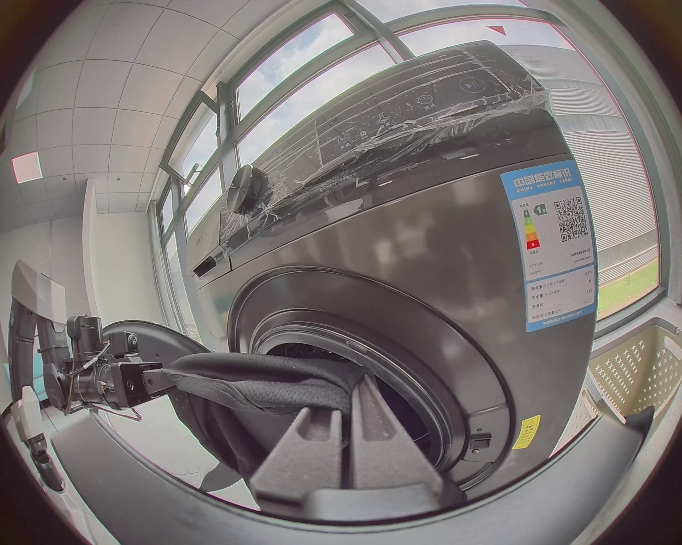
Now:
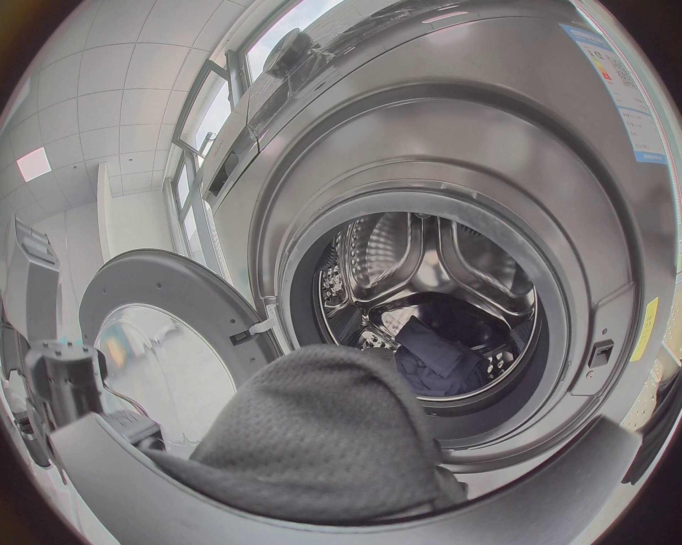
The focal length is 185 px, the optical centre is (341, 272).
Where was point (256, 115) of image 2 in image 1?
[227, 241]
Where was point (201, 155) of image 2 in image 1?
[188, 184]
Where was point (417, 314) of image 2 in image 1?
hidden
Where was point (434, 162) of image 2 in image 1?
[342, 323]
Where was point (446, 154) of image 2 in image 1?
[349, 319]
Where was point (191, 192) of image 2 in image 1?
[175, 219]
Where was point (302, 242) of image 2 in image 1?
[265, 343]
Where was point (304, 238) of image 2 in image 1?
[266, 342]
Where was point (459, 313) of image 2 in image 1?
hidden
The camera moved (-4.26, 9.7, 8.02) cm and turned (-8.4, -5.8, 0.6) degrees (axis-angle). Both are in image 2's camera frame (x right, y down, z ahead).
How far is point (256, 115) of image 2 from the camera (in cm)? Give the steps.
Same point in image 1: (227, 241)
Lens distortion: too large to triangulate
Depth ~ 15.2 cm
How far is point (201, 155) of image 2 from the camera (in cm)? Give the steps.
Same point in image 1: (188, 184)
Lens distortion: too large to triangulate
Depth ~ 176.1 cm
